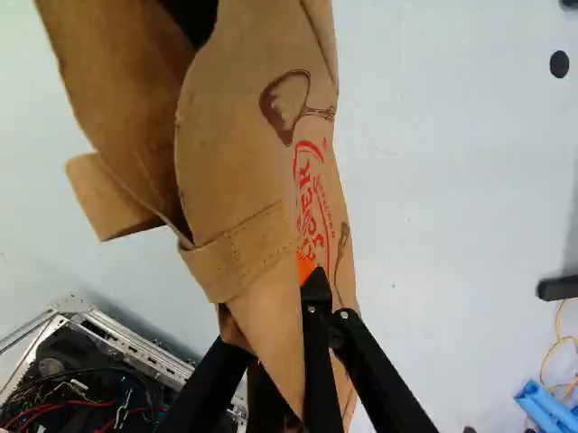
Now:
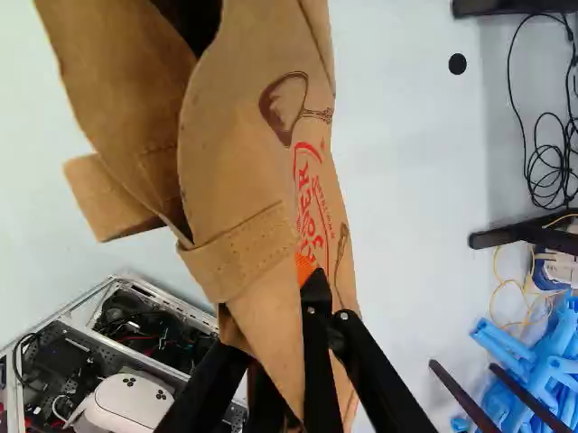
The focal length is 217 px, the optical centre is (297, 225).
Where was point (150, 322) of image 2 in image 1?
[104, 383]
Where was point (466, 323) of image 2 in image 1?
[511, 385]
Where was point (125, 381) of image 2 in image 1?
out of view
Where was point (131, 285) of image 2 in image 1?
[82, 320]
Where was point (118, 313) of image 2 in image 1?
[57, 367]
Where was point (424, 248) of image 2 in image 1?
[486, 295]
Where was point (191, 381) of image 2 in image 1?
on the gripper
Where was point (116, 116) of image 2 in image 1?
moved
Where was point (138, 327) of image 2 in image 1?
[86, 389]
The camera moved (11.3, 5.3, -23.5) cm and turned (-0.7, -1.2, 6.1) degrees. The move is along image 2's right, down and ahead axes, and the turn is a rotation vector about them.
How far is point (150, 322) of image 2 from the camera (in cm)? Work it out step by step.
Match in image 1: (104, 383)
Lens distortion: too large to triangulate
Depth: about 68.3 cm
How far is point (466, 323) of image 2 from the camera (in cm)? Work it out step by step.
Match in image 1: (511, 385)
Lens distortion: too large to triangulate
Depth: about 104.2 cm
